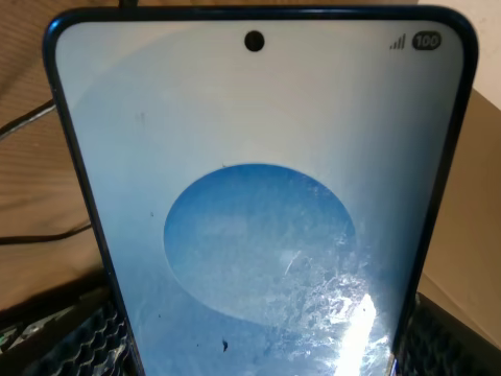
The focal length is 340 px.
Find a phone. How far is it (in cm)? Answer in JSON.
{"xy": [261, 120], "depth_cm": 6.6}
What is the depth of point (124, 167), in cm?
7.1
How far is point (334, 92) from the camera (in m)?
0.063
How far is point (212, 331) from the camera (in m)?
0.089
